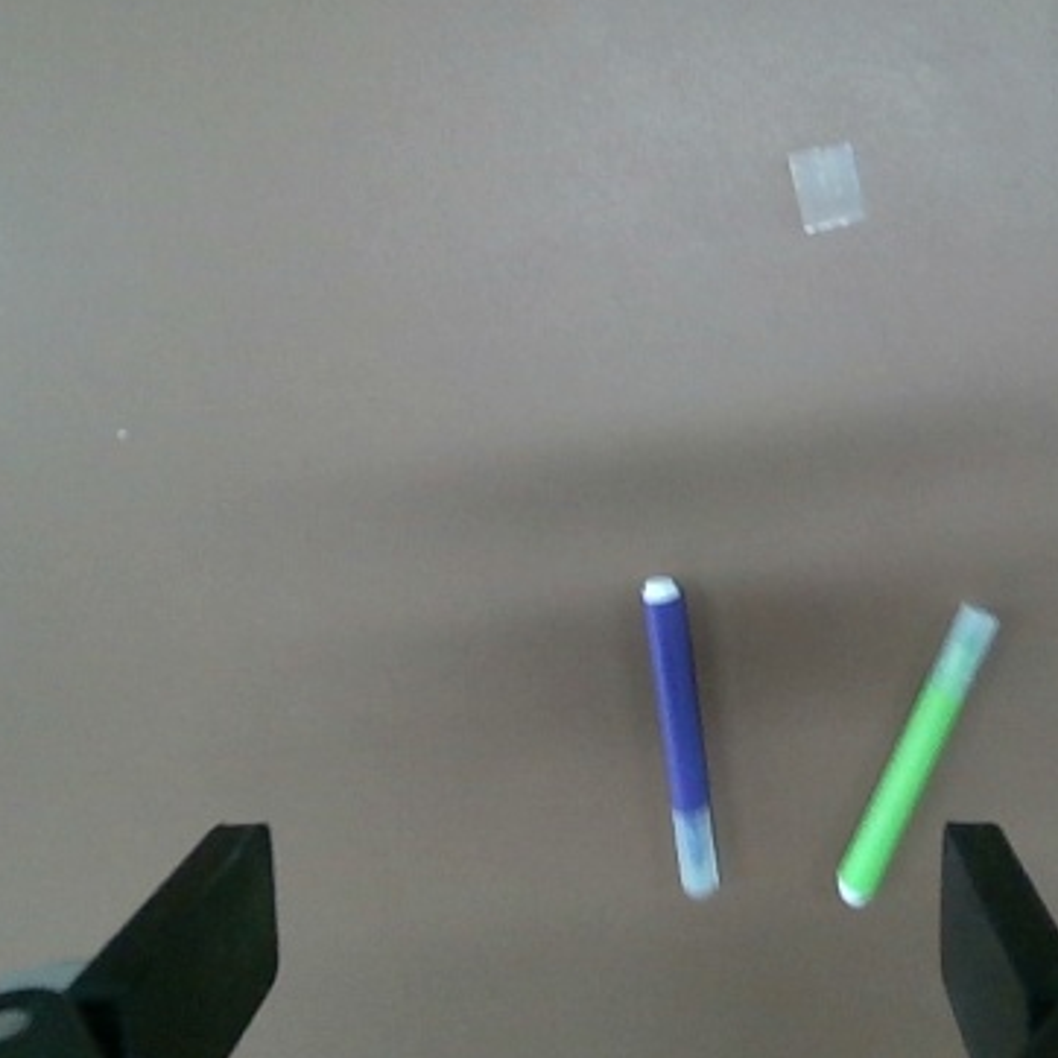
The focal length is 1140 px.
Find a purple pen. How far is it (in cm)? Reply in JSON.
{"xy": [667, 635], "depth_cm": 45.7}
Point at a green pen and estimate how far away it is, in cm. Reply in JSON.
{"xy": [942, 699], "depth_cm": 45.3}
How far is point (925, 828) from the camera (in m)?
0.469
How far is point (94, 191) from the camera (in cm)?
45.5
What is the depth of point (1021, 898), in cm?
12.8
